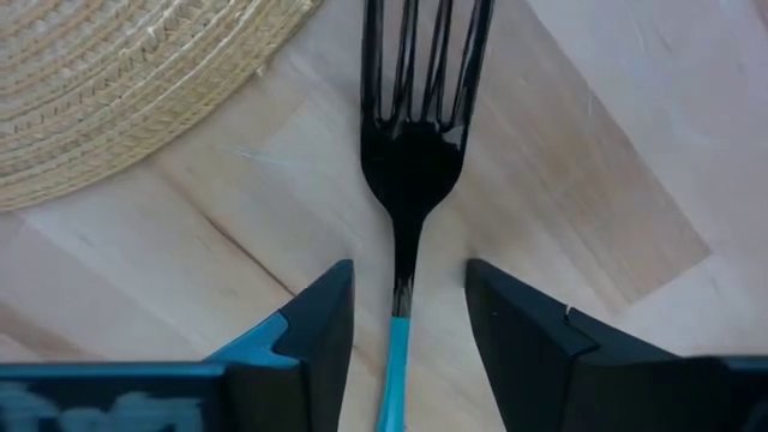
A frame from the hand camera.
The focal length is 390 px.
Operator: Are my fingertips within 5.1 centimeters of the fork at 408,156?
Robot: yes
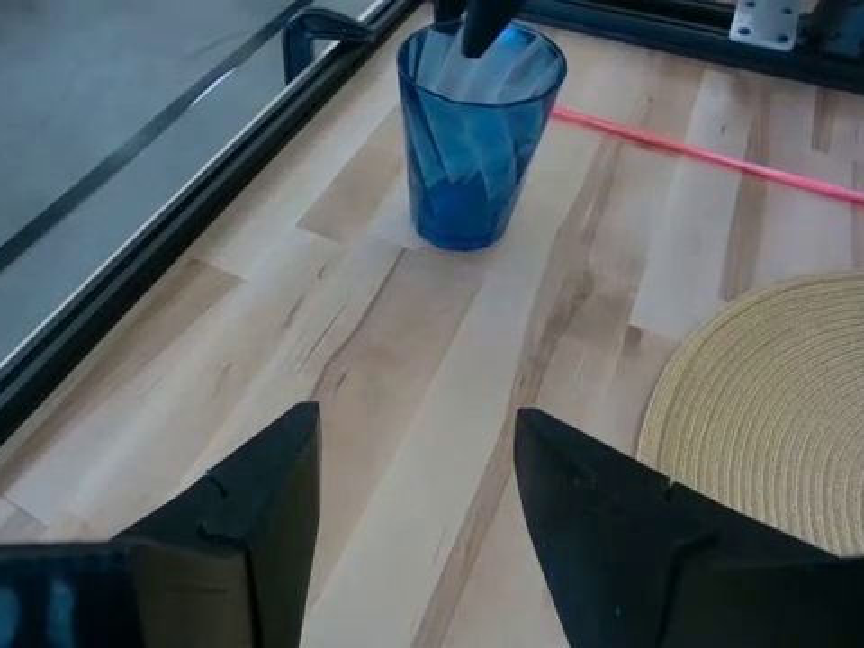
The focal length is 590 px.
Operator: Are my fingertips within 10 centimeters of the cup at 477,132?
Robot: no
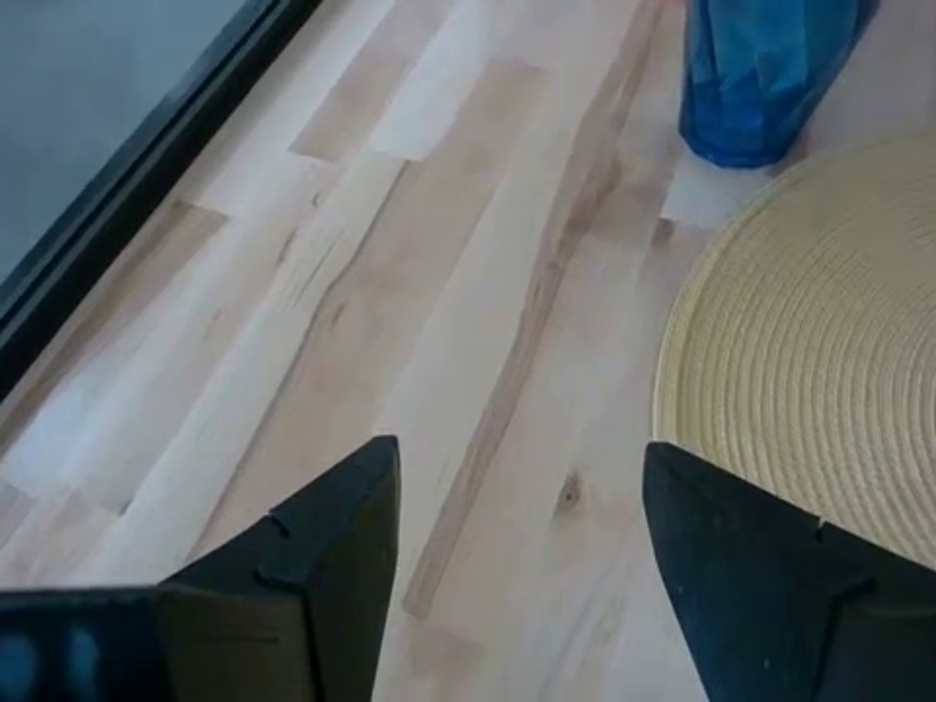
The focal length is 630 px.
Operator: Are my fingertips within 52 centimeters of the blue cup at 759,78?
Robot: yes
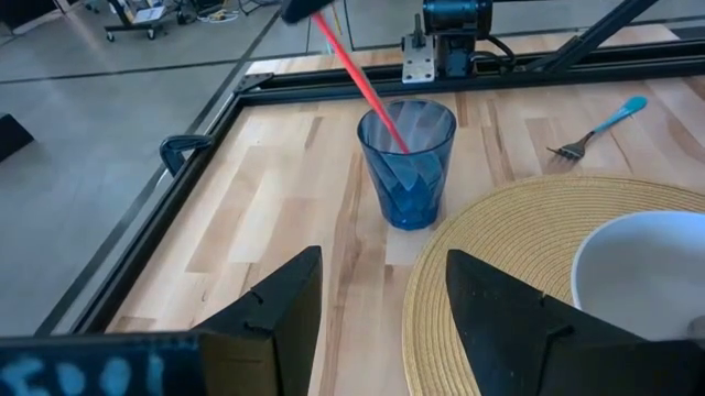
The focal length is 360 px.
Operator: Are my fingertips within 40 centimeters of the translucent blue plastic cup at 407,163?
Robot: yes
